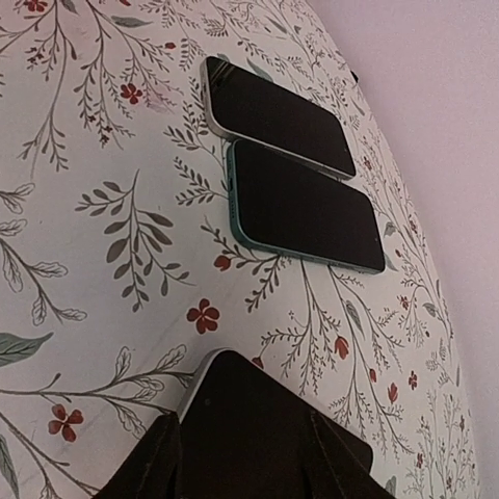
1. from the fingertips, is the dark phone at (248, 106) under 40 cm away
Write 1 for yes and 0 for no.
1
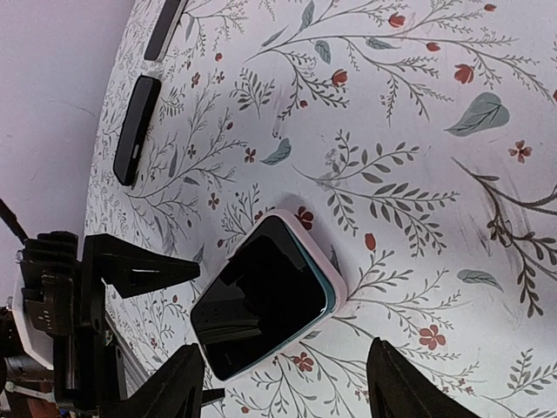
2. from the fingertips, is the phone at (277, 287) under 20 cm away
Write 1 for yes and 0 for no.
1
